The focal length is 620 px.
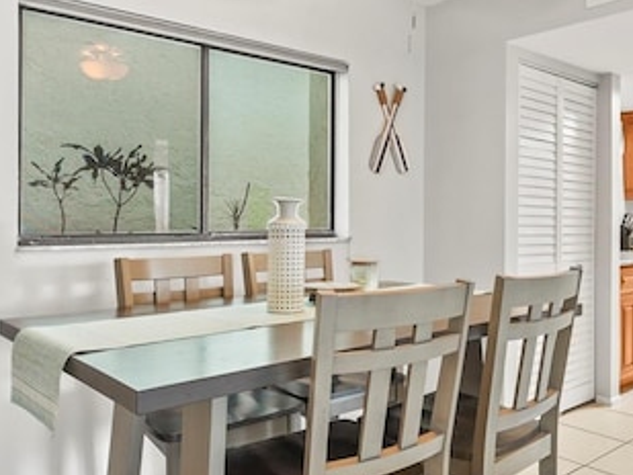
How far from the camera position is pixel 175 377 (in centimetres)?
124

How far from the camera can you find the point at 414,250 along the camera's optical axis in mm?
3690

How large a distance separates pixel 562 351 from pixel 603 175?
2.50 meters

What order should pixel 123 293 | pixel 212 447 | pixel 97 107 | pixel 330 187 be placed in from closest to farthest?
pixel 212 447
pixel 123 293
pixel 97 107
pixel 330 187

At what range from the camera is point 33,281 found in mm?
2435

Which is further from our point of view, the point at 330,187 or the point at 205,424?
the point at 330,187

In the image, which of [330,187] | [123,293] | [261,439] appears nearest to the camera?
[261,439]

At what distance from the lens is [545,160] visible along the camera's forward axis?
3.56 m

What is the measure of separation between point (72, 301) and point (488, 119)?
229 centimetres

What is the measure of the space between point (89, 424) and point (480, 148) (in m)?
2.38

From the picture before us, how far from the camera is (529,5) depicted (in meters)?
3.14

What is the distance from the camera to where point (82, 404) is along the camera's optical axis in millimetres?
2576

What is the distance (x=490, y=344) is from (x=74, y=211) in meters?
1.87

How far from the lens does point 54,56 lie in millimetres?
2614

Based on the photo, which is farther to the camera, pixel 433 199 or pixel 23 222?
pixel 433 199

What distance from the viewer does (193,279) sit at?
2438 mm

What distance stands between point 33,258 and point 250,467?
54.1 inches

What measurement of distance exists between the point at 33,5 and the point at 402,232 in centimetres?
215

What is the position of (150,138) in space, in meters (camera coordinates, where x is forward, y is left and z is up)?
(2.85, 0.74, 0.45)

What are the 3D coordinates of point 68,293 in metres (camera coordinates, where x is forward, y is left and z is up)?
(2.51, 0.96, -0.22)

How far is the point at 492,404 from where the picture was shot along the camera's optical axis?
1.54 m

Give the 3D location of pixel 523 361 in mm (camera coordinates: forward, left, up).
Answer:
(1595, -550, -327)
